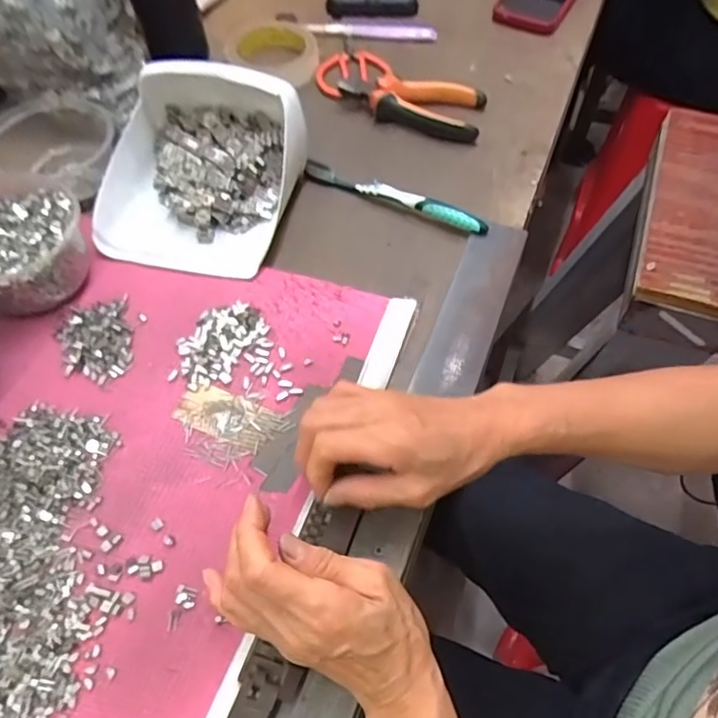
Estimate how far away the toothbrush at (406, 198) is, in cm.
53.2
